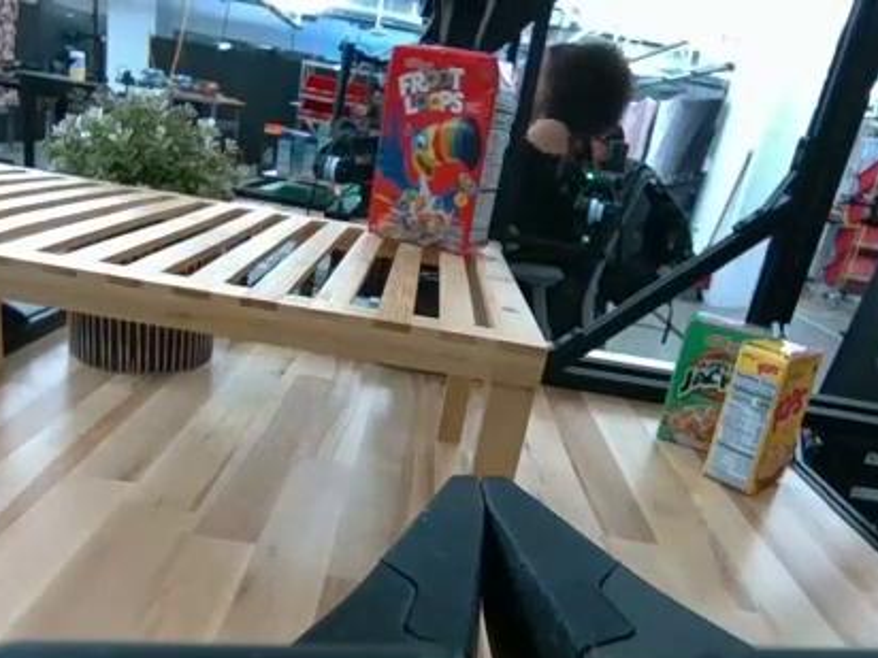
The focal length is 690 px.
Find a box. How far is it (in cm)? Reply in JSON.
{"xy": [429, 145], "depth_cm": 42.2}
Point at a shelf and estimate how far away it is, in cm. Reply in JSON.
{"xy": [122, 222], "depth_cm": 37.6}
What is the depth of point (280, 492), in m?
0.463
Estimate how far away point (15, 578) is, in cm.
34.2
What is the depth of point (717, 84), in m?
3.848
